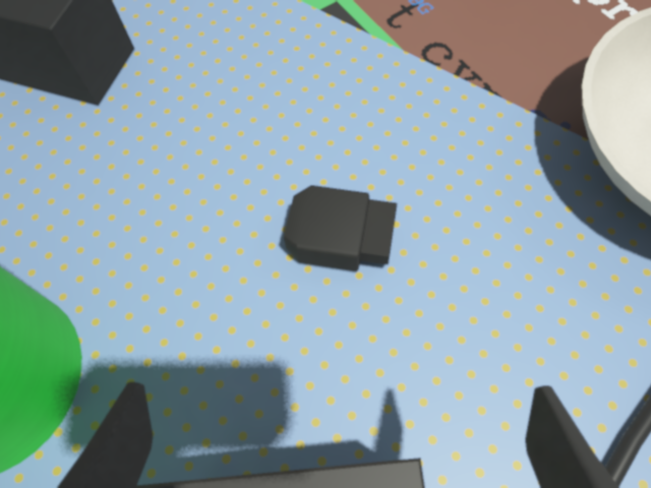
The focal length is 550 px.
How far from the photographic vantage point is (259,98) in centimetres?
24.2

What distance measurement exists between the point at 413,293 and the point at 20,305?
12.7 centimetres

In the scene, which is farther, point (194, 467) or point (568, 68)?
point (568, 68)

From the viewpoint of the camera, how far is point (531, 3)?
263 millimetres

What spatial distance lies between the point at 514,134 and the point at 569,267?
6.1cm

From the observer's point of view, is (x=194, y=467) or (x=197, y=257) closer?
(x=194, y=467)

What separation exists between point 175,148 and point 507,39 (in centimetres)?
15.8

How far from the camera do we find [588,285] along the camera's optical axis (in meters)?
0.199

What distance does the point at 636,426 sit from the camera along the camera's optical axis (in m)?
0.173

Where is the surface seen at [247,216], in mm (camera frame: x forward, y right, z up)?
(217, -31, 11)

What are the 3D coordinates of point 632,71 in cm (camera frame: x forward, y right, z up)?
(22.4, 12.4, 7.0)

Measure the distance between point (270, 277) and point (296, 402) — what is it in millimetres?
47

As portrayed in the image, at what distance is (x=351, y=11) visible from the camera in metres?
0.265

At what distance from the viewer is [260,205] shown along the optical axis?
0.219m

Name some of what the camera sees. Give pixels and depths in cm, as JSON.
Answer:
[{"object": "plug", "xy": [339, 228], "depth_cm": 19.6}, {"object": "block", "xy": [45, 43], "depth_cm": 21.3}]

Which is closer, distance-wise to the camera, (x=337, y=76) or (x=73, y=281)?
(x=73, y=281)

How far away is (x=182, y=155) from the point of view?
231mm

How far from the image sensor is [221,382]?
7.46 inches
